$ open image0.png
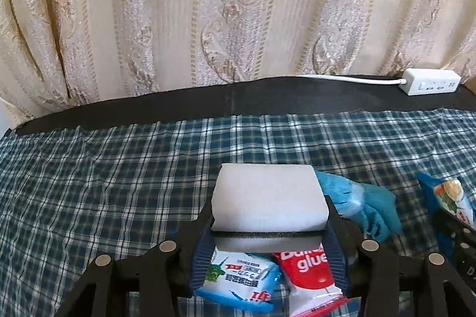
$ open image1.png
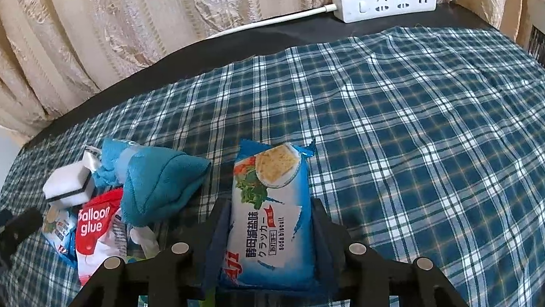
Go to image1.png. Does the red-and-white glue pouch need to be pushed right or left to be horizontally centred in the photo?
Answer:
right
